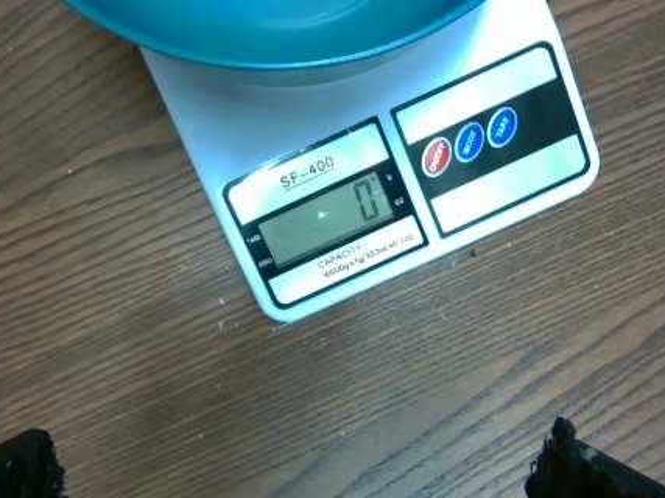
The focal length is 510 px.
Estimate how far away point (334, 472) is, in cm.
22.9
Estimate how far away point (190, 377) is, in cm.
22.6
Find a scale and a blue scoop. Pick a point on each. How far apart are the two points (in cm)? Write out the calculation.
Scale: at (365, 170), depth: about 20.2 cm
Blue scoop: at (231, 33), depth: about 18.4 cm
Difference across the image: about 6.9 cm
Depth difference = 20.2 - 18.4 = 1.8 cm
Distance = sqrt(difference across the image^2 + depth difference^2) = sqrt(6.9^2 + 1.8^2) = 7.1 cm
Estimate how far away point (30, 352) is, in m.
0.23
